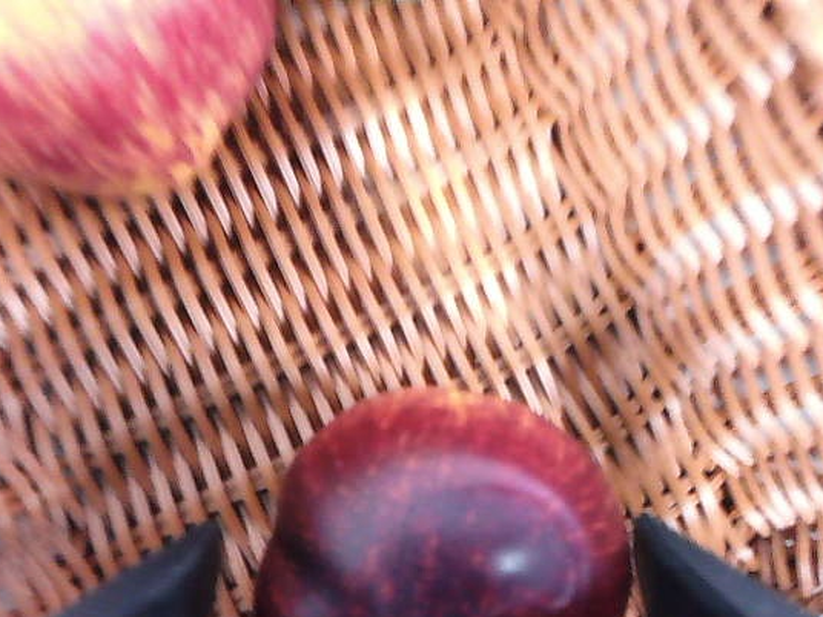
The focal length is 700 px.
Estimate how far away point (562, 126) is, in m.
0.155
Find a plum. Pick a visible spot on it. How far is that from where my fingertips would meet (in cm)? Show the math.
Where the fingertips would meet: pixel (435, 536), depth: about 12.3 cm
Plum: pixel (444, 565), depth: about 9.0 cm
Forward = object depth - fingertip depth = 9.0 - 12.3 = -3.3 cm
Right of the fingertips: about 0.1 cm
Down from the fingertips: about -0.4 cm
Straight-line distance = sqrt(forward^2 + right^2 + down^2) = sqrt((-3.3)^2 + 0.1^2 + (-0.4)^2) = 3.3 cm
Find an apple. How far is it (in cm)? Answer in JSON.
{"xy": [88, 86], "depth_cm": 10.0}
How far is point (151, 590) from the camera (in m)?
0.097
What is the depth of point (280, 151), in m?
0.154
